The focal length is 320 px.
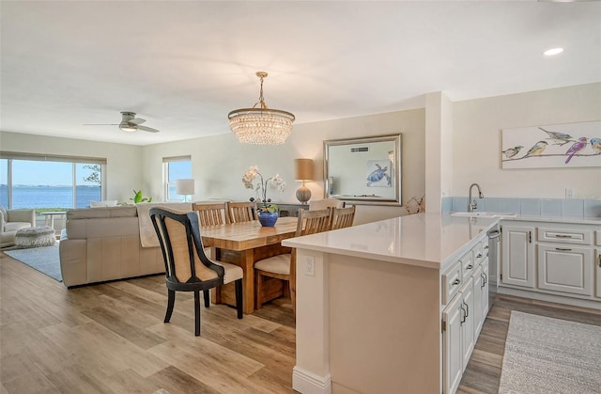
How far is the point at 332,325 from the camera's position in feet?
5.82

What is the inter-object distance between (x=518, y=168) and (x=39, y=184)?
926 cm

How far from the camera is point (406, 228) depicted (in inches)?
93.8

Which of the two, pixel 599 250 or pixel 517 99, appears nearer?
pixel 599 250

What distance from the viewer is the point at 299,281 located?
186 cm

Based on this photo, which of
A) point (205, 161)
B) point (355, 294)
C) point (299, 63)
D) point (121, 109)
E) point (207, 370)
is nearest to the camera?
point (355, 294)

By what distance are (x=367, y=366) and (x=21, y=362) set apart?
7.48 feet

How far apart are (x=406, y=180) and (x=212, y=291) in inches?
119

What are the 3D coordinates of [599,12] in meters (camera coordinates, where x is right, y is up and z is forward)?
(1.99, 1.22, 2.13)

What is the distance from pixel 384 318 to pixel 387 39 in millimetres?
2038

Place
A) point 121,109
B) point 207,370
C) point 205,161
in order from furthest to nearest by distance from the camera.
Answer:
1. point 205,161
2. point 121,109
3. point 207,370

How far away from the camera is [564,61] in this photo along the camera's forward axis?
289 cm

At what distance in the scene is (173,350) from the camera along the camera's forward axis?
2.31 m

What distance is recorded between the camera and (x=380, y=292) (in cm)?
160

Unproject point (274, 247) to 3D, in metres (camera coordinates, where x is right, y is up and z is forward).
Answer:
(-0.27, -0.54, 3.40)

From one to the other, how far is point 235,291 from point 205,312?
0.34m

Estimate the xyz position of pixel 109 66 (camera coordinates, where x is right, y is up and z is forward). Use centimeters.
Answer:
(-183, 125, 306)

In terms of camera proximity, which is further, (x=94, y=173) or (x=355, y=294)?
(x=94, y=173)

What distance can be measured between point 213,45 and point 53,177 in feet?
23.4

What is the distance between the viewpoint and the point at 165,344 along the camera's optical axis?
239 centimetres

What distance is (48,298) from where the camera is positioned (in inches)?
133

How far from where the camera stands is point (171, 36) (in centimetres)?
243
